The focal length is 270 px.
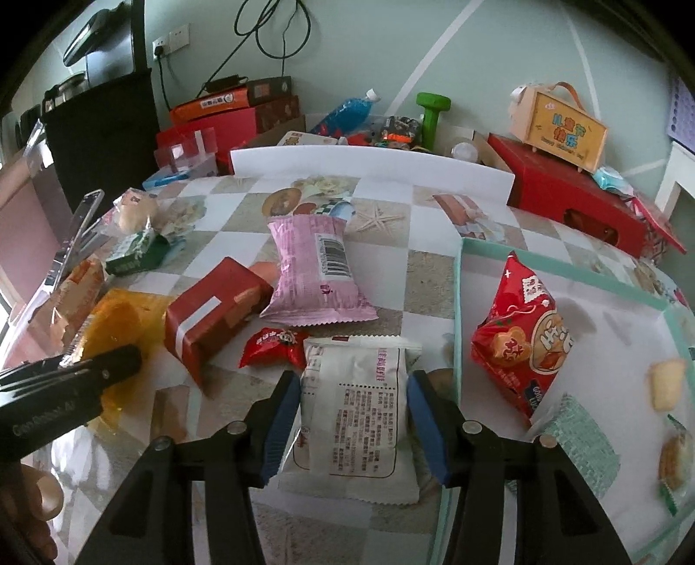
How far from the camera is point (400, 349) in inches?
5.09

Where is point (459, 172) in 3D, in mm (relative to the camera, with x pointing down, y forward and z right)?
(-170, 289, 137)

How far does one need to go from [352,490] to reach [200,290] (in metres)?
0.144

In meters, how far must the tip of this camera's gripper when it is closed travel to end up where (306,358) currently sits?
0.026

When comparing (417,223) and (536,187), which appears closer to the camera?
(417,223)

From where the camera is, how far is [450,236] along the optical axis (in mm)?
227

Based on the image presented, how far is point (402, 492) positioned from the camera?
0.320 ft

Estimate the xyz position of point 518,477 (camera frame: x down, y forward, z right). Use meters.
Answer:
(0.053, 0.058, 0.051)

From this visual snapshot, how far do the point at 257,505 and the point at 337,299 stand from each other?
119 millimetres

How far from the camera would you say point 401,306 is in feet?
0.586

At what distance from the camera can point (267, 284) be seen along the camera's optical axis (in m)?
0.163

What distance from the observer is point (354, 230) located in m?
0.232

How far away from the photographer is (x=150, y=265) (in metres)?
0.202

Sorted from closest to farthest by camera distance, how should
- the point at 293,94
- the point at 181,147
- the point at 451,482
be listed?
the point at 451,482
the point at 181,147
the point at 293,94

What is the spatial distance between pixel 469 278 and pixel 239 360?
17.2 cm

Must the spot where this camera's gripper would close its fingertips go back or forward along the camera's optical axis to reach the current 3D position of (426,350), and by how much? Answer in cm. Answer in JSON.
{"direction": "forward", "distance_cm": 2.7}

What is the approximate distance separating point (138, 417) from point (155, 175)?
527mm

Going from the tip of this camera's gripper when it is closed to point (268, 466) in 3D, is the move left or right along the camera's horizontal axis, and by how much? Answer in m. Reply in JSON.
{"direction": "left", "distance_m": 0.026}

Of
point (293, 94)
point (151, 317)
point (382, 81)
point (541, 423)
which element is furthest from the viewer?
point (293, 94)

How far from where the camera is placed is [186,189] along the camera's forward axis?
0.977 ft

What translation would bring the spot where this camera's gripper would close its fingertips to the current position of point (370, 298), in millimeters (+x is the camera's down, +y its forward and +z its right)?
(-42, 54, 12)

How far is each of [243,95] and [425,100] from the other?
35.9 centimetres

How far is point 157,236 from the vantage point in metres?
0.211

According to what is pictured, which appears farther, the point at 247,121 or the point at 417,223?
the point at 247,121

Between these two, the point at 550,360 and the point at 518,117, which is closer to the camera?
the point at 550,360

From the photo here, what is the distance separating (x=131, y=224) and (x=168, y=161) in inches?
9.55

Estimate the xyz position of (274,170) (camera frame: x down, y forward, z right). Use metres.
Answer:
(-0.195, 0.335, -0.111)
